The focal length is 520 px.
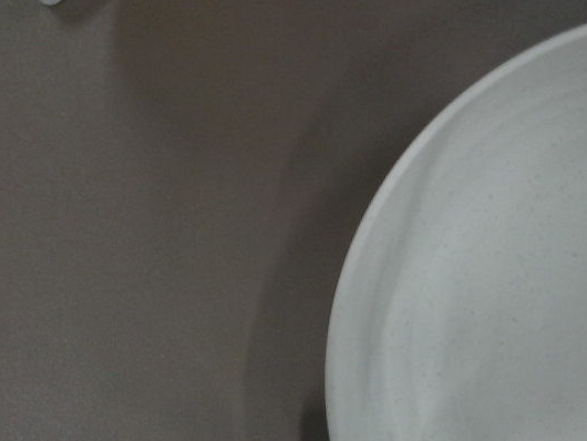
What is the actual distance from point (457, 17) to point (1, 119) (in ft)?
0.520

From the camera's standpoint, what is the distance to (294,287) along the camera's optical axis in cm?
17.0

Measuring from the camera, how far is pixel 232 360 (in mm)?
171

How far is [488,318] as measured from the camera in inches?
6.37

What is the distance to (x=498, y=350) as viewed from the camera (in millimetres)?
161

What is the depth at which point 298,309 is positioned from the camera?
0.170 m

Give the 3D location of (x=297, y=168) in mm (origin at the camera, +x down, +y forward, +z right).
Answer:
(-17, 171, 1)

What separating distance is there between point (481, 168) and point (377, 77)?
45 millimetres

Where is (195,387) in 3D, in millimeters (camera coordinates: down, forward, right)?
(56, 171, -33)

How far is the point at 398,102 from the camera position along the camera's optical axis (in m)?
0.169

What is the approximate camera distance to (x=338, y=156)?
170 mm

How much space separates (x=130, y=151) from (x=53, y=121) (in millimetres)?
29

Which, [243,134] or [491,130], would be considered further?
[243,134]

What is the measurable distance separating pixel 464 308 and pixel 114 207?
0.120 metres

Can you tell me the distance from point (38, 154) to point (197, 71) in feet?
0.203

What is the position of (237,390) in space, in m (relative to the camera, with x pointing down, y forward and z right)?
(0.056, 0.170, -0.019)

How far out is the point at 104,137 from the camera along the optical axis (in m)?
0.176

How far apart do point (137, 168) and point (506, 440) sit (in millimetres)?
148

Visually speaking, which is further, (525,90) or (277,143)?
(277,143)

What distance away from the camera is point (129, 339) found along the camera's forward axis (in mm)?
173

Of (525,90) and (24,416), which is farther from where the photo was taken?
(24,416)
